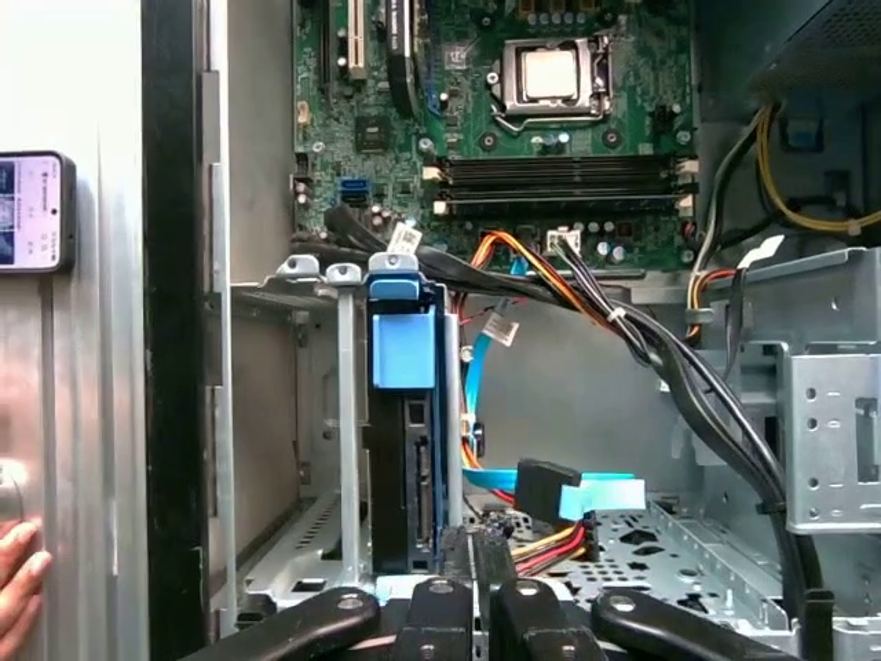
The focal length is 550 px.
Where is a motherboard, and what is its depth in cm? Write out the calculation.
Pixel: (457, 120)
Opposite edges: (295, 134), (694, 134)
Apparent span = 694 − 295 = 399 px
True span ≈ 24.4 cm
Distance from the camera = focal length × true span / apparent span = 550 × 24.4 / 399 = 33.6 cm
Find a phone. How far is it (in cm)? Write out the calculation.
Pixel: (37, 179)
Opposite edges: (37, 152), (37, 271)
Apparent span = 271 − 152 = 119 px
True span ≈ 7.7 cm
Distance from the camera = focal length × true span / apparent span = 550 × 7.7 / 119 = 35.6 cm
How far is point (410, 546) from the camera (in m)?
0.195
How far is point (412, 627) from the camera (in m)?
0.097
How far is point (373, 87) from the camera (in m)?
0.335
